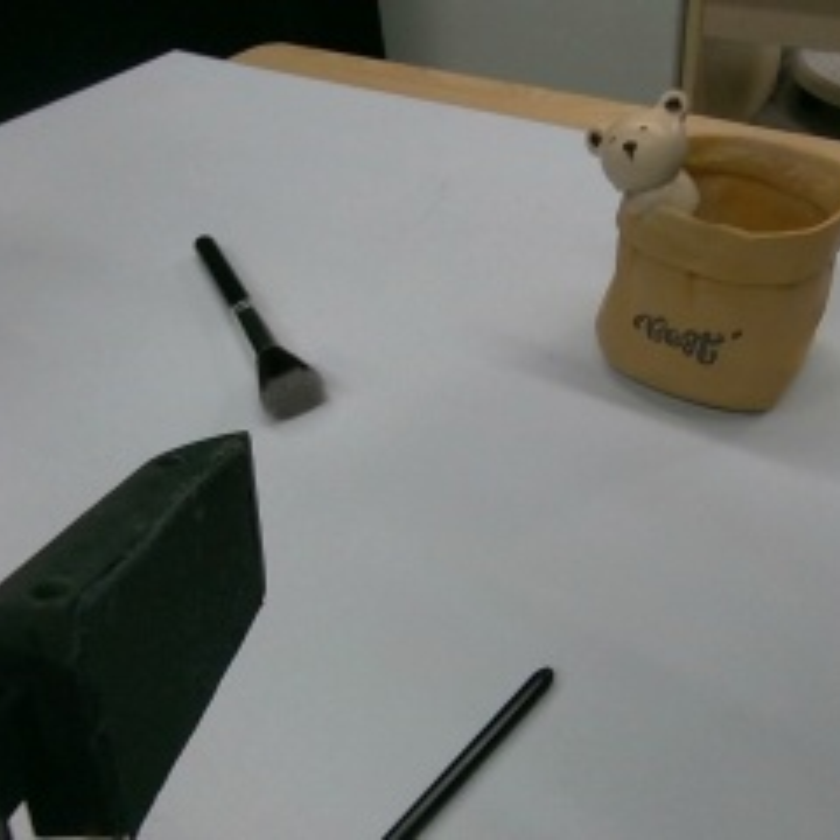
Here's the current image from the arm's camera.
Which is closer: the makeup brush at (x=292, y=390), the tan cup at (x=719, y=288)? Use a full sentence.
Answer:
Between the makeup brush at (x=292, y=390) and the tan cup at (x=719, y=288), the one more in the foreground is the tan cup.
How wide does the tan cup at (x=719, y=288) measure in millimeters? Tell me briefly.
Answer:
For the tan cup at (x=719, y=288), the width is 71mm.
